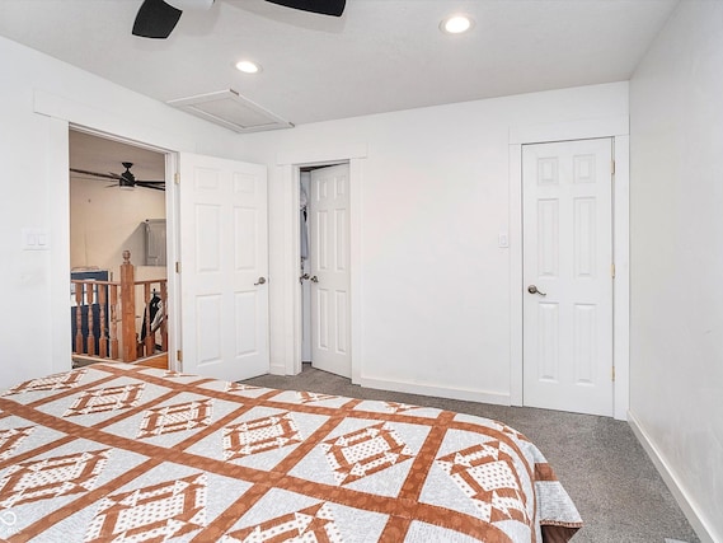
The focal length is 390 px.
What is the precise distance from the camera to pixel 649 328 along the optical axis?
7.06ft

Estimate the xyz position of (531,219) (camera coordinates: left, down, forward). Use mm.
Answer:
(-1255, -384, 2803)

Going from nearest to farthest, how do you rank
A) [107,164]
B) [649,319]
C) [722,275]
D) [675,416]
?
1. [722,275]
2. [675,416]
3. [649,319]
4. [107,164]

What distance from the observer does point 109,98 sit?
2.68m

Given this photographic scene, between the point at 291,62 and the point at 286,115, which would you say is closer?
the point at 291,62

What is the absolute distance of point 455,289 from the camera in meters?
3.02

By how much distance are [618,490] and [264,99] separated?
3.28 m

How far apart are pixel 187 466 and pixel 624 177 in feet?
9.55

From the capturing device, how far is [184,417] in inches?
48.7

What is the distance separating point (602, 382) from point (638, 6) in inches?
88.3

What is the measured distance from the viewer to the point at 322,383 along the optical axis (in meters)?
3.45

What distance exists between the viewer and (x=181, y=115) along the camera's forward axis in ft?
10.5

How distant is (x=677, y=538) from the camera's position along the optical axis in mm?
1508

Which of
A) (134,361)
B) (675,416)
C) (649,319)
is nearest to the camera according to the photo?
(675,416)

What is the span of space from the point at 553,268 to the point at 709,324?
131cm

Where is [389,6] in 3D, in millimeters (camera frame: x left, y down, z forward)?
(-135, -1254, 1834)

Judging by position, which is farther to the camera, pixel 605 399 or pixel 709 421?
pixel 605 399

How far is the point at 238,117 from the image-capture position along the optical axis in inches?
130

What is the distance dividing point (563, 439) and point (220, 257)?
115 inches

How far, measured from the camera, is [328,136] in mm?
3424

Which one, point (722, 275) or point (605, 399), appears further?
point (605, 399)

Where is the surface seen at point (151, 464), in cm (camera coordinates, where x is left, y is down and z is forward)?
(51, 47, 96)

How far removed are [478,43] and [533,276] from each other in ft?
5.25
